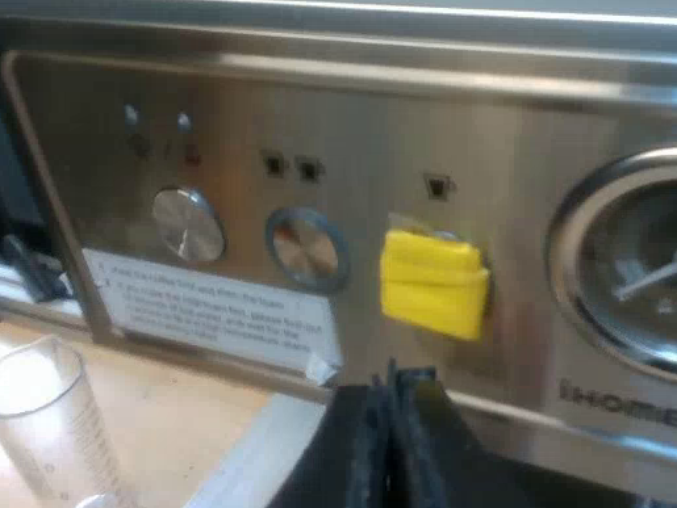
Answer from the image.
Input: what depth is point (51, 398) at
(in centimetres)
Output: 42.7 centimetres
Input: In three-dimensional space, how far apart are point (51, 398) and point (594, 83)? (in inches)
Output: 14.6 inches
